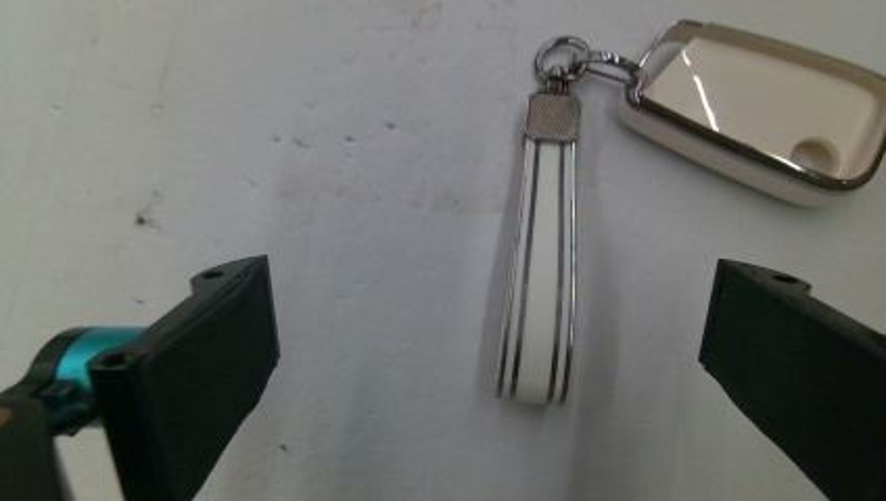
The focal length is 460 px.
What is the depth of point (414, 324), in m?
0.14
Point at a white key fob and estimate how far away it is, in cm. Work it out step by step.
Position in the image: (755, 115)
Edge pixels: (735, 180), (781, 43)
Span in pixels = √((781 - 735)² + (180 - 43)²) = 145 px
Real span ≈ 4.1 cm
Distance = focal length · real span / span in pixels = 460 · 4.1 / 145 = 13.0 cm
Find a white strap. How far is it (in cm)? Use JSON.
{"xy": [542, 293], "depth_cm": 12.6}
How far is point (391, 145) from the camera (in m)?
0.15
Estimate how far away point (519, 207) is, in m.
0.14
